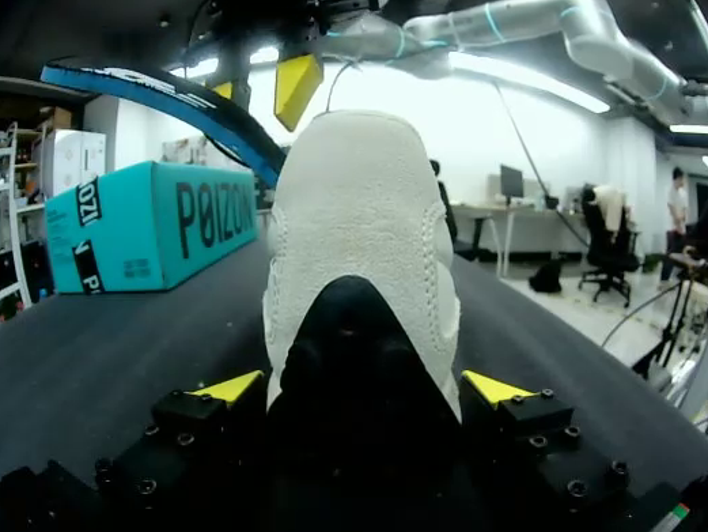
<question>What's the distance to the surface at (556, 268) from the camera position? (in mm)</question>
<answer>2275 mm.</answer>
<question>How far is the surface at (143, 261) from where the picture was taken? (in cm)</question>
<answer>28.2 cm.</answer>
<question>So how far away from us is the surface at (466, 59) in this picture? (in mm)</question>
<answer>2433 mm.</answer>
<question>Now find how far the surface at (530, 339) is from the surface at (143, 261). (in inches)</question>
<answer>15.9 in.</answer>
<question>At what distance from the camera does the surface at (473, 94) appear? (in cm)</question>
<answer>288.2 cm.</answer>
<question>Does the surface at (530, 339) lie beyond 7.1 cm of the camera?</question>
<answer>Yes.</answer>
